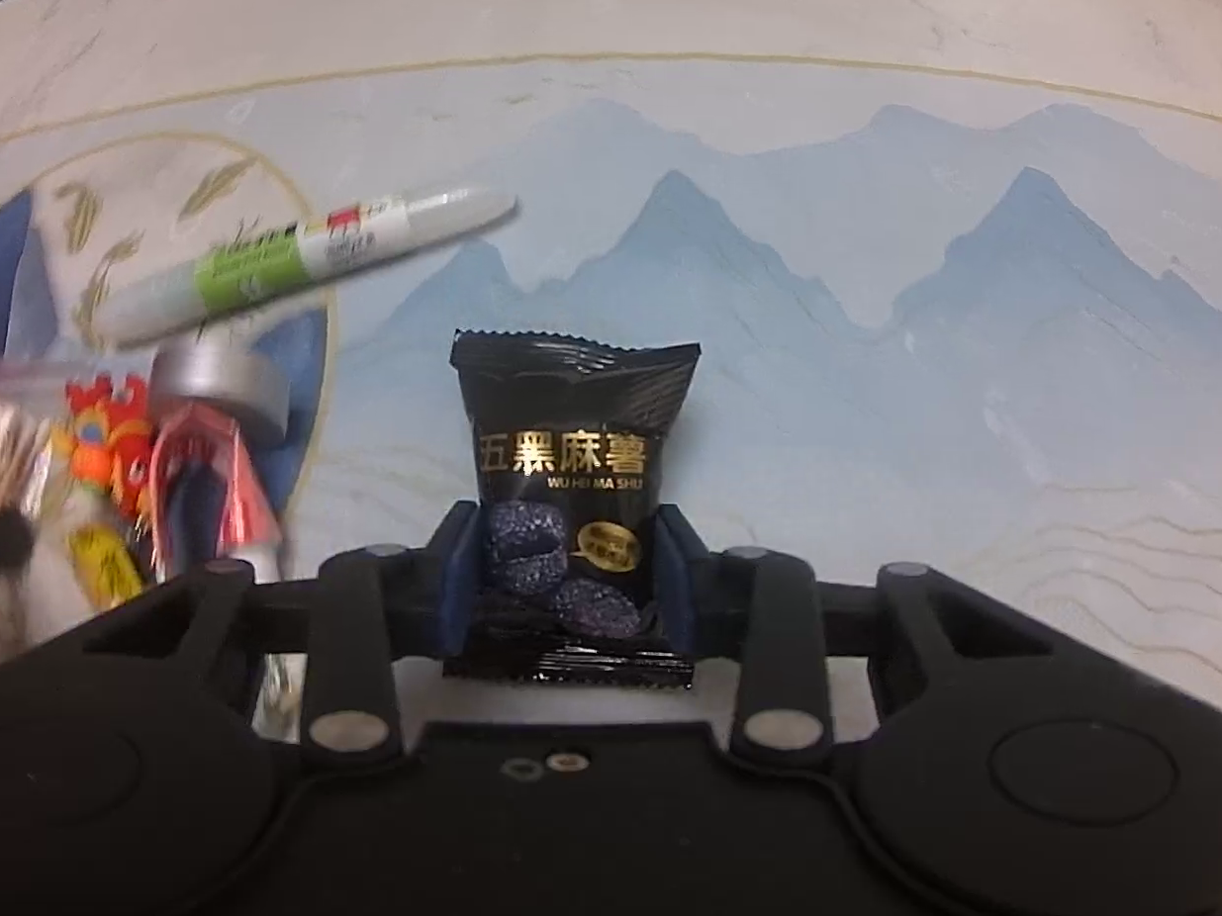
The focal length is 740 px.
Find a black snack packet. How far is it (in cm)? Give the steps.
Pixel: (571, 419)
Edge pixels: (568, 680), (575, 337)
Size in pixels = √((575 - 568)² + (680 - 337)²) = 343 px
Physical size ≈ 6.9 cm
Depth = focal length × physical size / size in pixels = 740 × 6.9 / 343 = 14.9 cm
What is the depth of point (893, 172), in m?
0.232
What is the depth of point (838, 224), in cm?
22.2
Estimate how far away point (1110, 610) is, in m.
0.151
